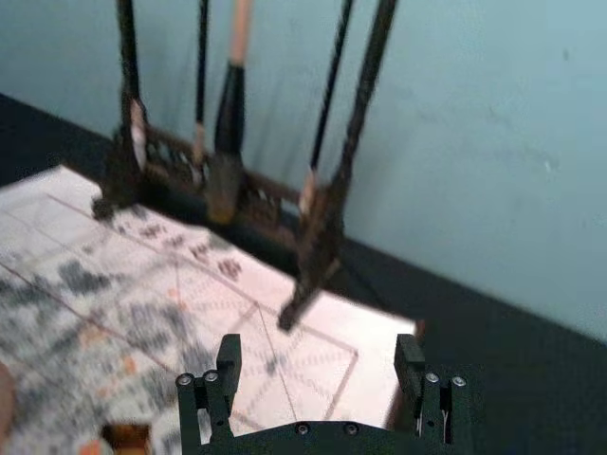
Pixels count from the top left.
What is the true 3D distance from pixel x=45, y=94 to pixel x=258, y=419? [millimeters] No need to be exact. The distance is about 645 mm.
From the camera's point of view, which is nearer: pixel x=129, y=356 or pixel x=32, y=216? Pixel x=129, y=356.
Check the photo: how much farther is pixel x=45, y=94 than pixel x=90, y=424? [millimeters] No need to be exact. 381 mm more distance.
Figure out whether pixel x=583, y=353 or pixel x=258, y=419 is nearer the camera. Pixel x=258, y=419, by the look of it.
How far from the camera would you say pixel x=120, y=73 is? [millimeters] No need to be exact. 530 mm.
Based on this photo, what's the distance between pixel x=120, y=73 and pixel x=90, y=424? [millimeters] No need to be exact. They're about 470 mm apart.
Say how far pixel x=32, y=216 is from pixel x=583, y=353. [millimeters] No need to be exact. About 579 mm apart.
